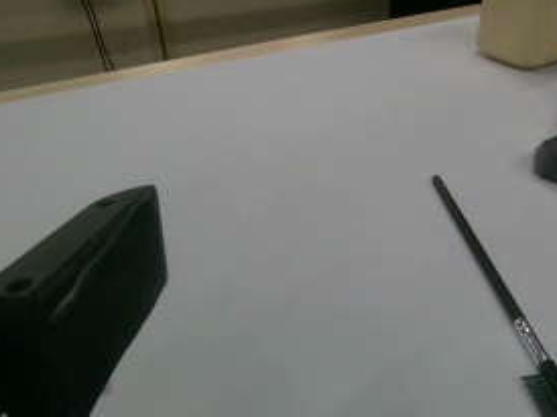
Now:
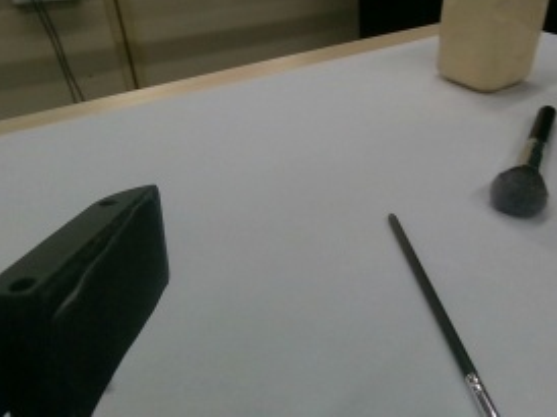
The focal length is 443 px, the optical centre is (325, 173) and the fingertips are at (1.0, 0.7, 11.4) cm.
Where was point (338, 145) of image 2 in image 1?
[378, 113]
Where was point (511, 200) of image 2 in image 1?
[555, 166]
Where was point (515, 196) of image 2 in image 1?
out of view
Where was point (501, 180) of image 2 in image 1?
[545, 147]
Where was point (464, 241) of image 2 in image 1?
[508, 203]
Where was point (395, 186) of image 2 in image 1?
[437, 151]
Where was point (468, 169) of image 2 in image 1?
[510, 139]
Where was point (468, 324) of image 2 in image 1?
[515, 276]
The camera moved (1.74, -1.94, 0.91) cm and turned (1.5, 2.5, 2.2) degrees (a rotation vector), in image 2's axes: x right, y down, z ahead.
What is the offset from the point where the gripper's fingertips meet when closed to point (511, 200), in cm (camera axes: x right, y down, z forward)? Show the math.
In image 1: (555, 166)
Lens distortion: small
With the camera's turn undone = (555, 166) rotated by (-1.5, -2.5, -2.2) degrees = (531, 169)
Disparity in y = 169 - 200 = -31 px
Pixels from centre = 169 - 173 = -4 px
Depth = (focal length × move down - pixels from centre × move ahead) / disparity = (443 × (-1.94) - (-4) × 0.91) / (-31) = (-859.42 - (-3.64)) / (-31) = -855.78 / (-31) = 27.6 cm
Right of the camera = (x - centre x) × depth / focal length = (511 - 325) × 27.6 / 443 = 11.6 cm
Down from the camera = (y - centre y) × depth / focal length = (200 - 173) × 27.6 / 443 = 1.7 cm
Offset = (right, down, depth) - fingertips = (11.6, 1.7, 27.6) - (1.0, 0.7, 11.4) = (10.6, 1.0, 16.2) cm
If I closed now, would that point be between the fingertips? no
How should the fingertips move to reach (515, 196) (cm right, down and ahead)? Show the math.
In image 1: out of view, so can't triangulate
Depth by eye ≈ 27.5 cm
Right of the camera = (x - centre x) × depth / focal length = (515 - 325) × 27.5 / 443 = 11.8 cm
Down from the camera = (y - centre y) × depth / focal length = (196 - 173) × 27.5 / 443 = 1.4 cm
Offset = (right, down, depth) - fingertips = (11.8, 1.4, 27.5) - (1.0, 0.7, 11.4) = (10.8, 0.7, 16.1) cm
If I closed now, would that point be between the fingertips? no
